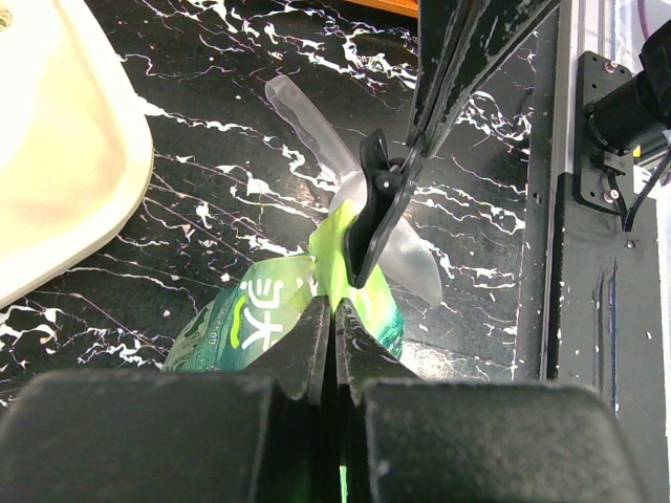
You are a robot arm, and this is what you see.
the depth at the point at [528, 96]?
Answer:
446 mm.
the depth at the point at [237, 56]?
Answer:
364 mm.
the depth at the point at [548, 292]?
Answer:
397 mm.
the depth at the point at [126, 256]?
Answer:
298 mm.
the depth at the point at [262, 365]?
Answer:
85 mm.
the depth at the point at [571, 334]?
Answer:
379 mm.
